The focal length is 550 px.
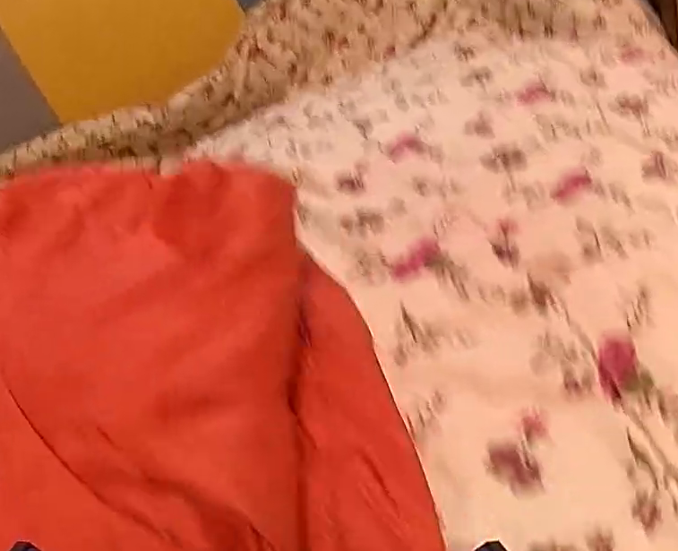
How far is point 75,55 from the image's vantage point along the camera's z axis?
2.813ft

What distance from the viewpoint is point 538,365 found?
195 millimetres

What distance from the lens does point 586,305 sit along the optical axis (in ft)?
0.684

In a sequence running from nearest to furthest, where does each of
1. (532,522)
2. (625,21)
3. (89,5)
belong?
1. (532,522)
2. (625,21)
3. (89,5)

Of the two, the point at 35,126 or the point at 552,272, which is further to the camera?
the point at 35,126

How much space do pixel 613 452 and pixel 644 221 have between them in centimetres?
12.4

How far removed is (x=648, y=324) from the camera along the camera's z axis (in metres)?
0.191

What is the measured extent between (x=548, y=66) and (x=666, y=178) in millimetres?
166

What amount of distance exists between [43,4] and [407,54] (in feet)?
2.178

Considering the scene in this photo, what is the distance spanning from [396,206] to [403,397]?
0.132m

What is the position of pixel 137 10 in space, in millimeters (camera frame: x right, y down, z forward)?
(-327, -491, 856)

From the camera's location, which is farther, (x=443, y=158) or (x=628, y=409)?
(x=443, y=158)

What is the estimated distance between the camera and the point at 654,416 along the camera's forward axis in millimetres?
162

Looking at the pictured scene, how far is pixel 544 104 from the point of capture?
340mm

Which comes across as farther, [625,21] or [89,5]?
[89,5]

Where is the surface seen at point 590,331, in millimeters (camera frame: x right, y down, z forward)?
(98, 17, 199)

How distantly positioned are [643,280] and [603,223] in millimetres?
42

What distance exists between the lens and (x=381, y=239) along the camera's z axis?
28.6cm

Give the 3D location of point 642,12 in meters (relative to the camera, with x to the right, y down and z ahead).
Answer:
(0.400, -0.363, 0.581)

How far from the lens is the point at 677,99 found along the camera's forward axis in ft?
0.989

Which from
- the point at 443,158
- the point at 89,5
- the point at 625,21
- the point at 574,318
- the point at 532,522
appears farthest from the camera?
the point at 89,5

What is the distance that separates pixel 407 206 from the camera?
0.987ft

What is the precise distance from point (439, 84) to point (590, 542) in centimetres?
35.2
